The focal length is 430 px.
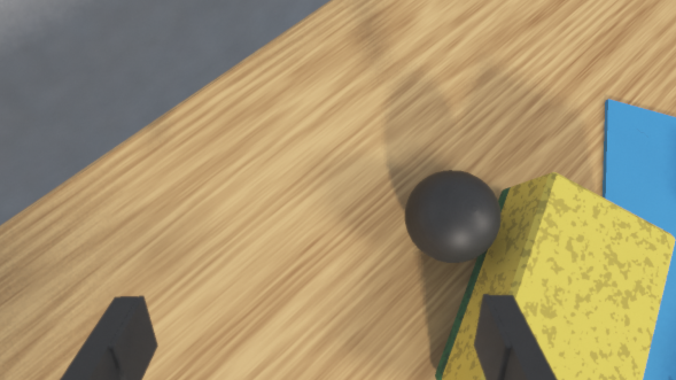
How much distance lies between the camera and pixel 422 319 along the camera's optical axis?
197mm

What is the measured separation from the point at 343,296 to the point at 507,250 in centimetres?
7.2

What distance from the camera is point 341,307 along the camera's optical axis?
7.52 inches

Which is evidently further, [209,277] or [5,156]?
[5,156]

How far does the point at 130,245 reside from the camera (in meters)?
0.18

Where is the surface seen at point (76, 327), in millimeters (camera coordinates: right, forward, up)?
(-103, 169, -54)

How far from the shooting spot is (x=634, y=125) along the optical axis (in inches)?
9.42

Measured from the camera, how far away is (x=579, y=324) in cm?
16.8

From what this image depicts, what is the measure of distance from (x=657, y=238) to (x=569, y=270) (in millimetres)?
45

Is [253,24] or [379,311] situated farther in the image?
[253,24]

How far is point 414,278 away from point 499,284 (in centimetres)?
3.8

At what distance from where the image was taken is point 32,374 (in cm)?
16.3

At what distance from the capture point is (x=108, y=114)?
1.823 feet

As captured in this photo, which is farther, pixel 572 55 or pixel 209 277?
pixel 572 55

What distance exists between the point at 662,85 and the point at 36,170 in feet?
2.10

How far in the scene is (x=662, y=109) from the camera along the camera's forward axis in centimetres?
24.8

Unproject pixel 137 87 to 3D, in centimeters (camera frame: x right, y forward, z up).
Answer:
(-25.8, 55.2, 13.1)
